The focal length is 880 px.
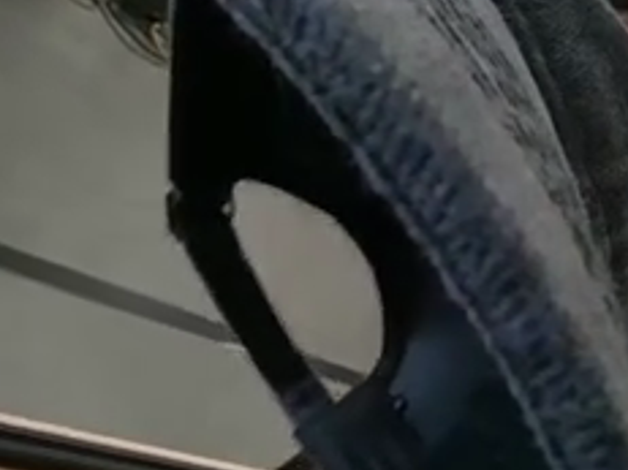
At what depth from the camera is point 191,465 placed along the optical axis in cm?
70.8

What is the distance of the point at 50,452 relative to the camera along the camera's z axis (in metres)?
0.635

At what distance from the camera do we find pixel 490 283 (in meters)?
0.065

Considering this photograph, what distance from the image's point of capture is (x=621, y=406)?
0.063 meters

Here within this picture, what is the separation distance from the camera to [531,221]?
0.068 metres

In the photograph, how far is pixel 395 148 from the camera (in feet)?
0.220

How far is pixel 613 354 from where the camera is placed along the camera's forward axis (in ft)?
0.216

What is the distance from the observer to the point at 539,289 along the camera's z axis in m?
0.065
